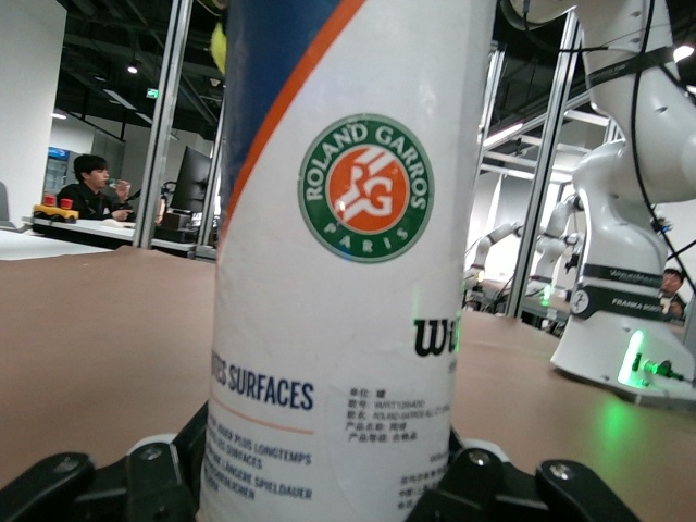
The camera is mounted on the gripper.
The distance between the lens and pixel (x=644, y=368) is 0.606 meters.
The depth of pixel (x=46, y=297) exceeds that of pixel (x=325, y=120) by 0.463 meters.
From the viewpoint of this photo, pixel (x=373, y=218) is 0.090 meters away.
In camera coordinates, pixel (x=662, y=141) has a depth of 0.573 meters.
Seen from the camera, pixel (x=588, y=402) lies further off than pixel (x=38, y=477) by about 0.443 meters.
